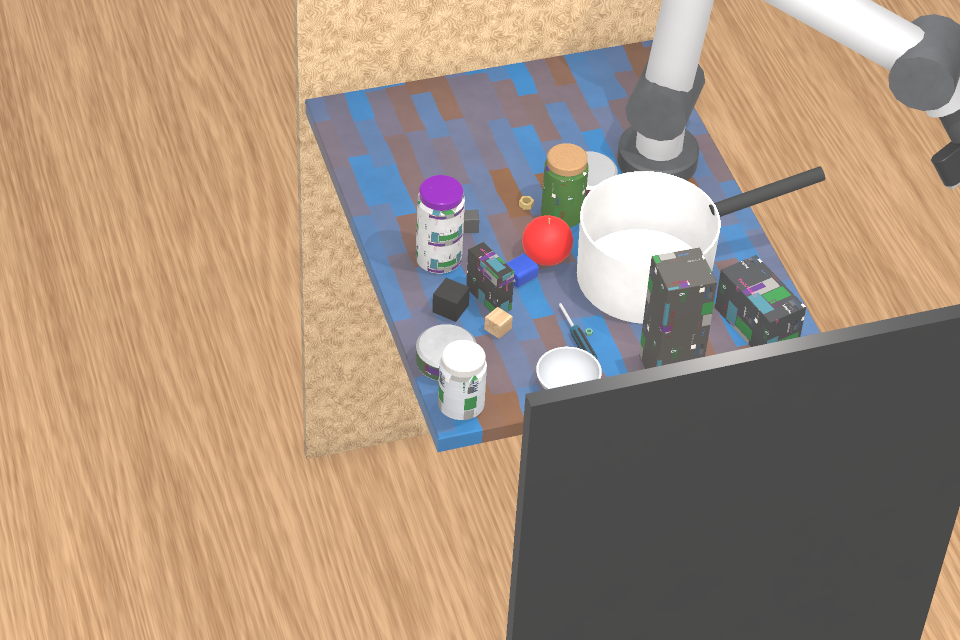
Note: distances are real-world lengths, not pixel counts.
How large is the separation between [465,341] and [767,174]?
5.998 feet

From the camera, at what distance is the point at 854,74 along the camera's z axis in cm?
507.9

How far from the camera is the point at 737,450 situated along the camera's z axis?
2783 millimetres

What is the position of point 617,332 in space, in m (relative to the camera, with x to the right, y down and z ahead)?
(0.196, 0.018, 3.319)

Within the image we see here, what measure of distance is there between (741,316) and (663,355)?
0.167 meters

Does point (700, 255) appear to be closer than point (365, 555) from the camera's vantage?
Yes

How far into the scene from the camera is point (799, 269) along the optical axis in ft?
15.267

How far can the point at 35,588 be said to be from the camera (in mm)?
4035

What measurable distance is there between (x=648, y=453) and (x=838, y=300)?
1941mm

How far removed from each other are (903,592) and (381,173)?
101.0cm

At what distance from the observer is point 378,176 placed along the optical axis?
3525 millimetres

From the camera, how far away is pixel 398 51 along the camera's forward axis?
3629 mm

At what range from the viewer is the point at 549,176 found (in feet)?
11.145

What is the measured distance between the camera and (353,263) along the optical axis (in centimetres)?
393.4

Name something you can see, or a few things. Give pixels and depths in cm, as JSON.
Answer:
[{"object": "box", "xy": [758, 303], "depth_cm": 326.0}, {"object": "jar", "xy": [462, 380], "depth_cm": 313.0}]

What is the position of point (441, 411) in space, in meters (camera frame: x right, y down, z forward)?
(-0.053, 0.125, 3.194)

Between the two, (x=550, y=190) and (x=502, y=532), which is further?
(x=502, y=532)

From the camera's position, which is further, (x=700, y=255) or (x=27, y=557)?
(x=27, y=557)
